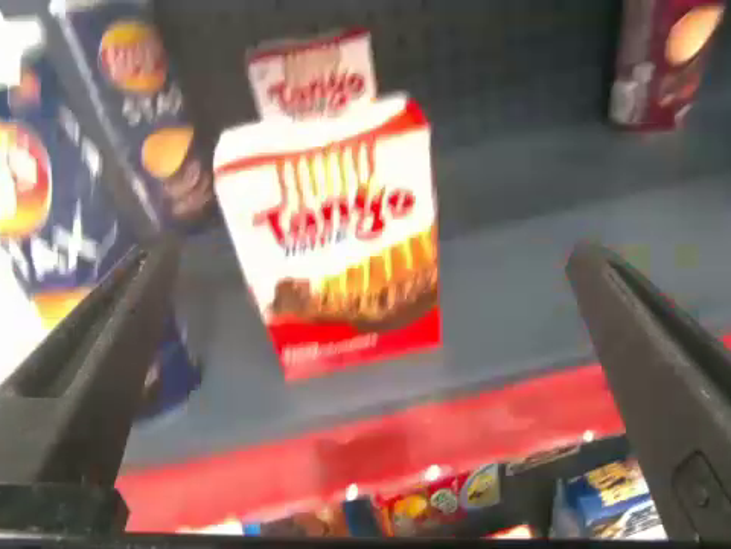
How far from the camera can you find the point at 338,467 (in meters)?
0.28

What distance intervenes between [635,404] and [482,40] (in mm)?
440

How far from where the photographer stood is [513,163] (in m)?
0.47

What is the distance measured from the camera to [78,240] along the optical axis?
227 millimetres

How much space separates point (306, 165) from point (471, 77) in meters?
0.32

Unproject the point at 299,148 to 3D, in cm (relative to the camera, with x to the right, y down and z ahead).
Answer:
(-3.1, -5.8, 22.8)

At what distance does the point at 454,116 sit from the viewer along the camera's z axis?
498mm

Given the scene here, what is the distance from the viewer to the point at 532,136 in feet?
1.69

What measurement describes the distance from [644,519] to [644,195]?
0.30 metres

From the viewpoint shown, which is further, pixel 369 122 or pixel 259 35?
pixel 259 35

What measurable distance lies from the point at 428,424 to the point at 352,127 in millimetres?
162

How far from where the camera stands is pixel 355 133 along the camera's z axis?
23.2 cm

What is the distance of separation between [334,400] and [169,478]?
100mm

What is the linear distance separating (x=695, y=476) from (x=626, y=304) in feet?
0.11

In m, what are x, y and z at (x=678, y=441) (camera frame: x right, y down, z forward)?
(0.053, 0.028, 0.087)

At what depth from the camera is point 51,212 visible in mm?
224

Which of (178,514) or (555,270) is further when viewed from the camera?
(555,270)

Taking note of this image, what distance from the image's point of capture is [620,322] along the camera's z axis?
0.342ft

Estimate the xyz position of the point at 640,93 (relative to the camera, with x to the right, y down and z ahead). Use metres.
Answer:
(0.241, -0.159, 0.454)

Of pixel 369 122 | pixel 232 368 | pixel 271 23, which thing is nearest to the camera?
pixel 369 122

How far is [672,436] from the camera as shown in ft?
0.29

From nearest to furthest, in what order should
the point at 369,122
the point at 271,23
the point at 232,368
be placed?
the point at 369,122, the point at 232,368, the point at 271,23

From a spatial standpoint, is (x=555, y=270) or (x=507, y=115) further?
(x=507, y=115)
